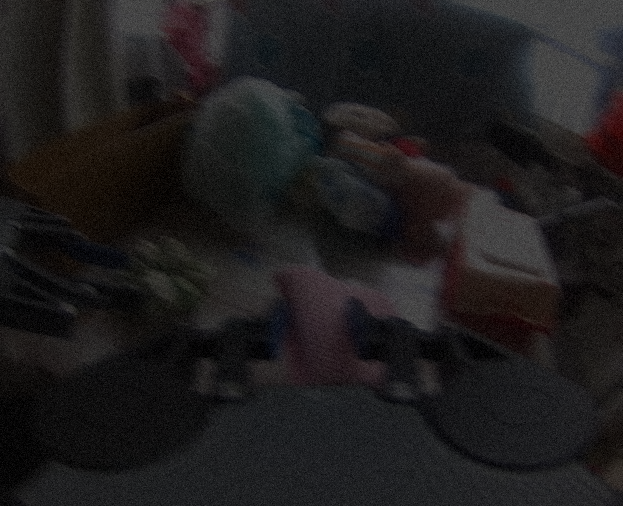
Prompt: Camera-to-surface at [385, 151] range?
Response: 33.5 centimetres.

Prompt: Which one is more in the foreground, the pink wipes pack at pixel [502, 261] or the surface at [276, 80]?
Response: The pink wipes pack at pixel [502, 261].

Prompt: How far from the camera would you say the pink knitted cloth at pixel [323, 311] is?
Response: 14.8 centimetres.

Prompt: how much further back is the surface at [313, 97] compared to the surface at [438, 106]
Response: 22.3 centimetres.

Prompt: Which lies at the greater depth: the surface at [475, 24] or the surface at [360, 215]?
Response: The surface at [475, 24].

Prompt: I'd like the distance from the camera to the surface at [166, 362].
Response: 7.1 centimetres.

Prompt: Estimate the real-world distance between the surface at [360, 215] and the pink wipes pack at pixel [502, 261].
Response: 16.0 centimetres.

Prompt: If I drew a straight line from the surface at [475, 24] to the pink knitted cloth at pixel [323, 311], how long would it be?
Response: 167.4 centimetres.

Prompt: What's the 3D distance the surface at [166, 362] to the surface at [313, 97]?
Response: 173.5 centimetres.

